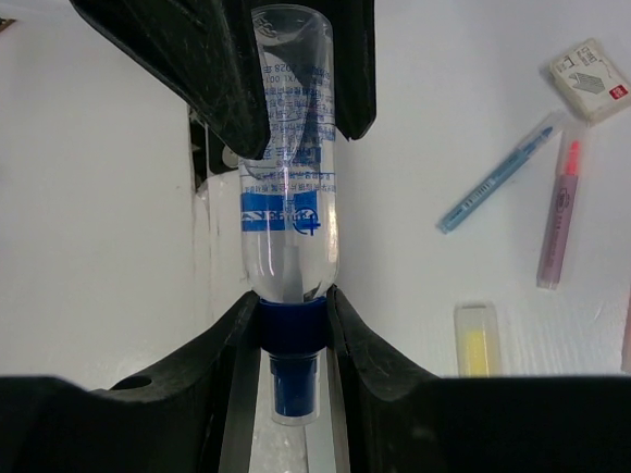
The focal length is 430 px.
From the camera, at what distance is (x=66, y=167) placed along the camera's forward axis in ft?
1.821

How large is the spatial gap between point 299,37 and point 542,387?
12.3 centimetres

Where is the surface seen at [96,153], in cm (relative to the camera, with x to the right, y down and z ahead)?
(-27.5, -10.4, 53.4)

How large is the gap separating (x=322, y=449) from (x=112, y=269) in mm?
310

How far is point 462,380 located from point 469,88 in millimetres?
352

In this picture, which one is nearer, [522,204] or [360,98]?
[360,98]

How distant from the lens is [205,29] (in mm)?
117

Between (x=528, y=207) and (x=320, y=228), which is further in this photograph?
(x=528, y=207)

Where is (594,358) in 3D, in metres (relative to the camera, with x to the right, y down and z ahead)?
(0.182, 0.079, 0.279)

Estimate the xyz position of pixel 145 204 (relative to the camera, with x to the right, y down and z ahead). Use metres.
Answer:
(-0.193, -0.036, 0.483)

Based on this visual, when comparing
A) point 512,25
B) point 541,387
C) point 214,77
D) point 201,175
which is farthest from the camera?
point 201,175

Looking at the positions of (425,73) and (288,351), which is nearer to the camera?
(288,351)

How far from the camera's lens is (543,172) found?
1.015 ft

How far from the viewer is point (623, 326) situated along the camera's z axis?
275 mm

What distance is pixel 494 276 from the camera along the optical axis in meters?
0.312

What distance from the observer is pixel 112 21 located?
13.4 centimetres

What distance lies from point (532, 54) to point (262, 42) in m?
0.277

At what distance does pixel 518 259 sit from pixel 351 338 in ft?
0.825

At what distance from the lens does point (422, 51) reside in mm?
364

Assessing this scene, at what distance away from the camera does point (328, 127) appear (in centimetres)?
13.5

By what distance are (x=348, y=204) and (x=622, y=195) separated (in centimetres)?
19.6

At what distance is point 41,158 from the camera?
0.583 m

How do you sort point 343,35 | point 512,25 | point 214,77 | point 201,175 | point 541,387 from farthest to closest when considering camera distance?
point 201,175 > point 512,25 > point 343,35 > point 214,77 > point 541,387
